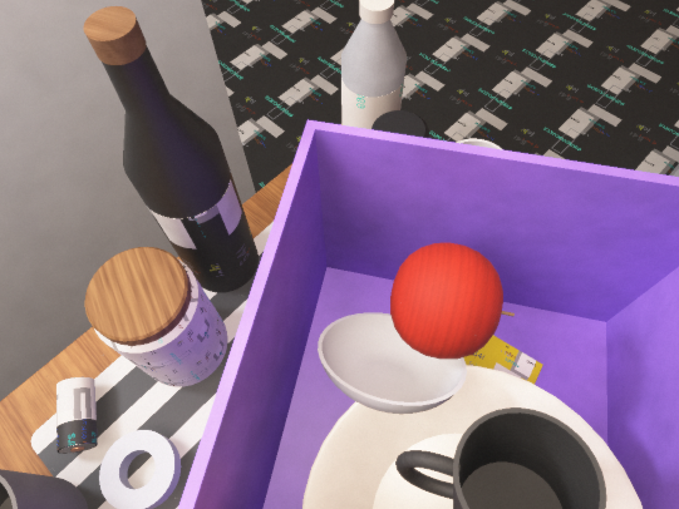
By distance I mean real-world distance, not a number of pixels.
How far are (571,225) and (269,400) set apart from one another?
0.26 metres

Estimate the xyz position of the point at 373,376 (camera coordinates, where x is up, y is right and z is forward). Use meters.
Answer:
(-0.092, 0.025, 0.380)

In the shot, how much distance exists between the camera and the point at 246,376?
29.5cm

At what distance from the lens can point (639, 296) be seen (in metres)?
0.45

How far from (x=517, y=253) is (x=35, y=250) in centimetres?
79.7

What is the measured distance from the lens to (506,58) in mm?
1710

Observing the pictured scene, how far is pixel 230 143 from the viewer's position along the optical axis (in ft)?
3.51

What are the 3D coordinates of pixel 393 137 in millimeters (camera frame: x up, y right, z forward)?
(80, 37, 347)

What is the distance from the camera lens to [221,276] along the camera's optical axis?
50.1 cm

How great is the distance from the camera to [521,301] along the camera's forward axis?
0.51 m

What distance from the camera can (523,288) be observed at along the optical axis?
0.49 metres

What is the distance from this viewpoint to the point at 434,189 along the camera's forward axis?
0.38m

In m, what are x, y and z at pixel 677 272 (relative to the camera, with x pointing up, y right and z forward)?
(-0.014, 0.262, 0.401)

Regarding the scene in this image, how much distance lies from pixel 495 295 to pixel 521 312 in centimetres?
20.0

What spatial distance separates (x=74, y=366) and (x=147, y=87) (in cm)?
32.1

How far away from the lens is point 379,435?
1.263 ft
